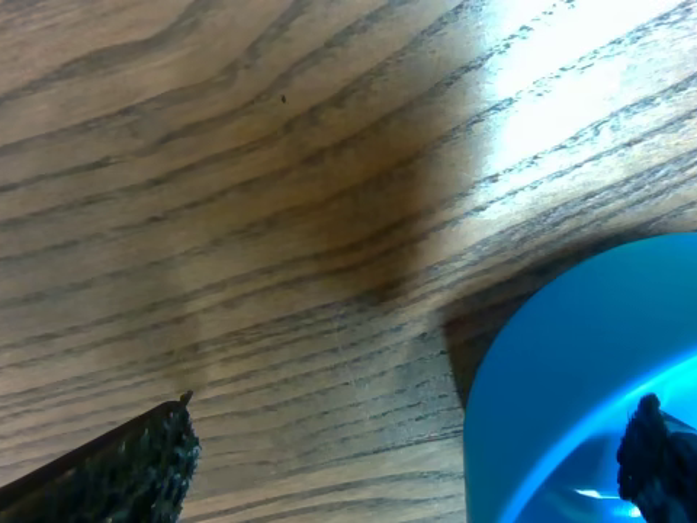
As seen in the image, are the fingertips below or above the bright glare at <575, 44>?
below

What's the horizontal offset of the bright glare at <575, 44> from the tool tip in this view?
right: 2.9 cm

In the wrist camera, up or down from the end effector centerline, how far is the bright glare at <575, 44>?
up: 7.0 cm

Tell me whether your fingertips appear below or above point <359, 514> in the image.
above

